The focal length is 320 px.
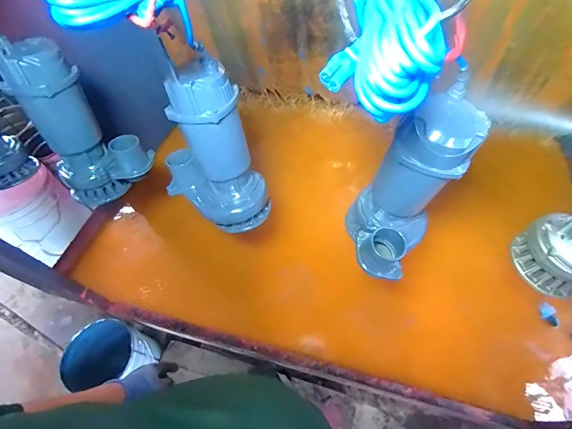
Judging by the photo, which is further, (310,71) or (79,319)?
(79,319)

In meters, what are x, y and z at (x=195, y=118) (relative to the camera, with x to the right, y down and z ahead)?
(-0.171, -0.185, 0.626)

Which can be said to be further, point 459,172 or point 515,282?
point 515,282

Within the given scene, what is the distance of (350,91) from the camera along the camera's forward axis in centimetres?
147.4

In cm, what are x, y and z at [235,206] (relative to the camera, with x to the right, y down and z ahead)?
(-12.0, -2.0, 78.3)

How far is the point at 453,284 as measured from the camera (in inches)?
44.70

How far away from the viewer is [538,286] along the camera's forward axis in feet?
2.20

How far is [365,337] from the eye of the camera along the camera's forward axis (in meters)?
1.22

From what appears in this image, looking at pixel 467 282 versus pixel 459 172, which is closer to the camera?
pixel 459 172

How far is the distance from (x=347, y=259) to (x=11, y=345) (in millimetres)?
1861

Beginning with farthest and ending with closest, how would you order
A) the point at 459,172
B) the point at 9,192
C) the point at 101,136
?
the point at 9,192, the point at 101,136, the point at 459,172

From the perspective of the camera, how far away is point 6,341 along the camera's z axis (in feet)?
6.09

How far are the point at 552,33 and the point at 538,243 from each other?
79.0cm

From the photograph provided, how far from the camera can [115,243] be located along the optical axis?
1525 mm

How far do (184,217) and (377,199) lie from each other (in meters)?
1.09

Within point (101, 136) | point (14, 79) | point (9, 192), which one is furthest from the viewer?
point (9, 192)

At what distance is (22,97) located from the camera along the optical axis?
71.6cm

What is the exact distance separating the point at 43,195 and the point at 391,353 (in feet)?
4.87

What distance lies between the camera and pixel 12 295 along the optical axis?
1862mm

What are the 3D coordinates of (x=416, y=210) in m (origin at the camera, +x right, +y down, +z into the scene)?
(0.271, -0.010, 0.652)

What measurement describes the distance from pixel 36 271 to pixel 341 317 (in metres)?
1.05

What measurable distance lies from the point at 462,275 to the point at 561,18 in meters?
0.87

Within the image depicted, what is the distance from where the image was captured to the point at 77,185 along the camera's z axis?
2.890 feet
